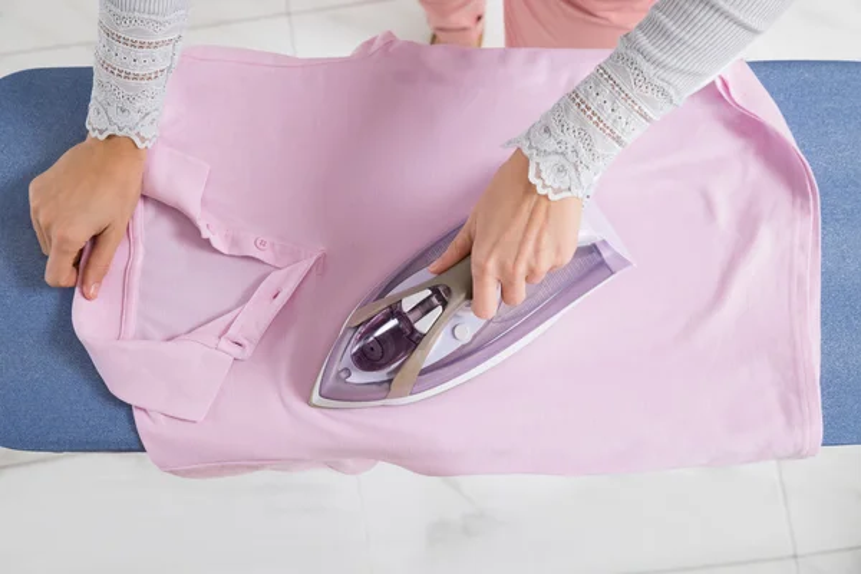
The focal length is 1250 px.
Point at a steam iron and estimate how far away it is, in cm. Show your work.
Pixel: (445, 326)
Edge pixels: (316, 383), (623, 251)
Size in pixels = √((623 − 316)² + (383 − 251)²) = 334 px
Actual size ≈ 27.5 cm
Distance from the camera = focal length × actual size / size in pixels = 1250 × 27.5 / 334 = 102.9 cm
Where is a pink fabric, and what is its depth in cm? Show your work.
Pixel: (395, 197)
Edge pixels: (119, 254), (814, 294)
Size in pixels = √((814 − 119)² + (294 − 254)²) = 696 px
Actual size ≈ 60.0 cm
Distance from the camera = focal length × actual size / size in pixels = 1250 × 60.0 / 696 = 107.8 cm
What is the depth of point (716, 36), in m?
0.85
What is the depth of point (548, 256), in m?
0.91
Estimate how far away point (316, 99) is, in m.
1.11
